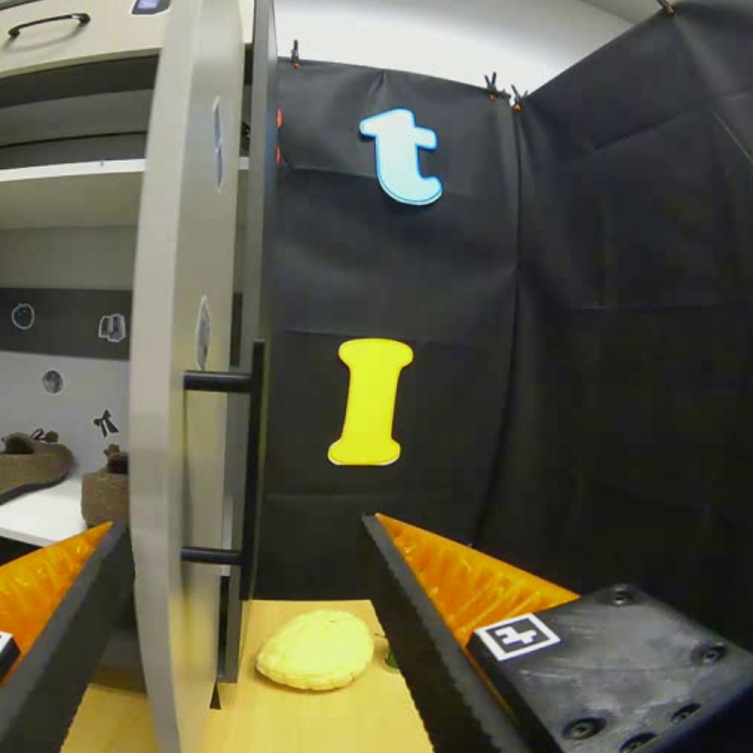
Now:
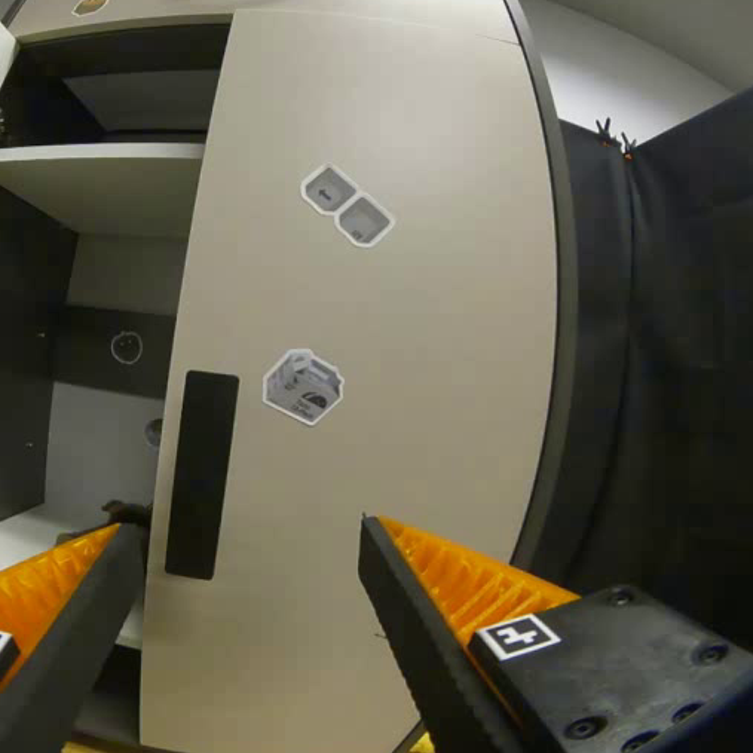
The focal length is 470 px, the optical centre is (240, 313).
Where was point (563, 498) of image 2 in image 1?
[460, 438]
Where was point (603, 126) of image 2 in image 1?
[490, 80]
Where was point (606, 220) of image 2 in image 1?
[490, 171]
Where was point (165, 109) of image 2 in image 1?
[30, 127]
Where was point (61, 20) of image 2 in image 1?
out of view
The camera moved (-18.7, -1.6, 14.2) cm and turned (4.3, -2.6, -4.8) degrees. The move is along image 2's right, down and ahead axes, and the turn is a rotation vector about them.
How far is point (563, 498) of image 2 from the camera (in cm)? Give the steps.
In image 1: (460, 438)
Lens distortion: too large to triangulate
Depth ≈ 78.0 cm
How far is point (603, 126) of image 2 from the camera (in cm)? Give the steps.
In image 1: (490, 80)
Lens distortion: too large to triangulate
Depth ≈ 93.4 cm
